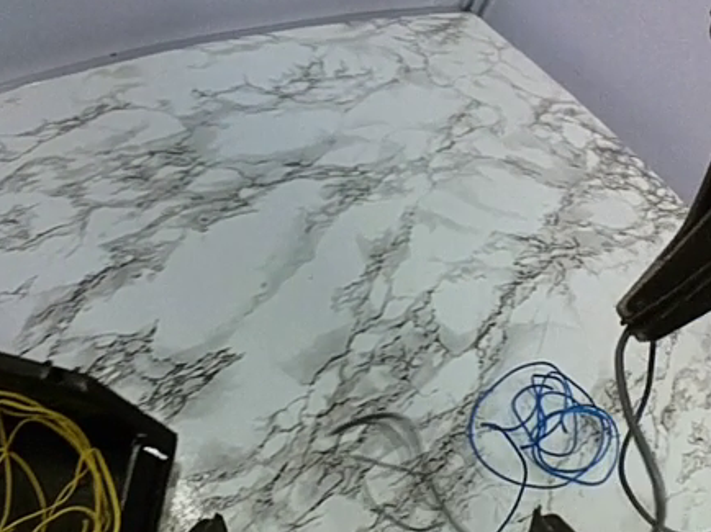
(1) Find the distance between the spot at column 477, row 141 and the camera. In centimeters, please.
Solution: 53.6 centimeters
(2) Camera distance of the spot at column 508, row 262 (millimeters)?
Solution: 444 millimeters
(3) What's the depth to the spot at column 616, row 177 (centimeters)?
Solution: 57.8 centimeters
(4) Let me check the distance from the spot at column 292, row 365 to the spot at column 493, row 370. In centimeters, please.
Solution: 14.2 centimeters
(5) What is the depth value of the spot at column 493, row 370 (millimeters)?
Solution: 376 millimeters
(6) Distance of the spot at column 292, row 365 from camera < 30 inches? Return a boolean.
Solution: true
